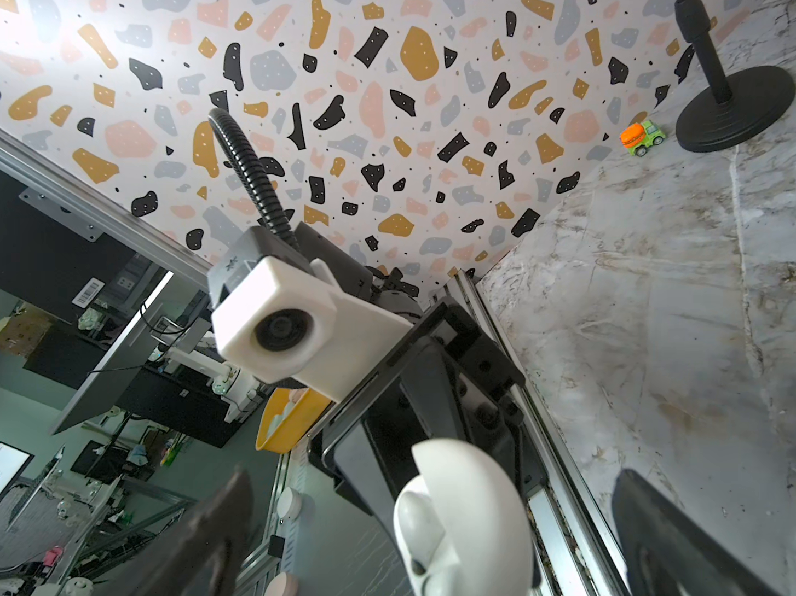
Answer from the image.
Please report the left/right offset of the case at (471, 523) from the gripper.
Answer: Right: 10 mm
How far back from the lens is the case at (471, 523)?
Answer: ~88 mm
